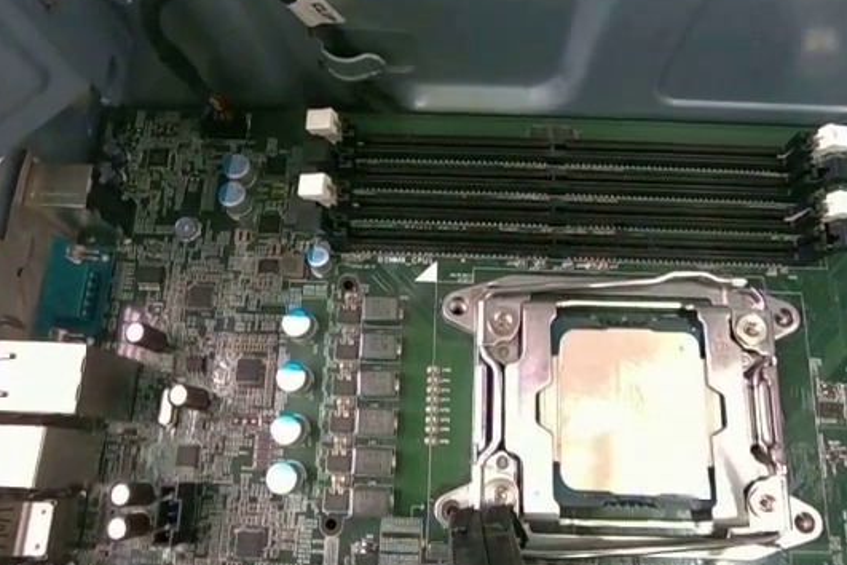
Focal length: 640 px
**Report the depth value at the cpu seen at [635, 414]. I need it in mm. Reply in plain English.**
Maybe 167 mm.

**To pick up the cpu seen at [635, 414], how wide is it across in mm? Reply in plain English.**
About 44 mm across.

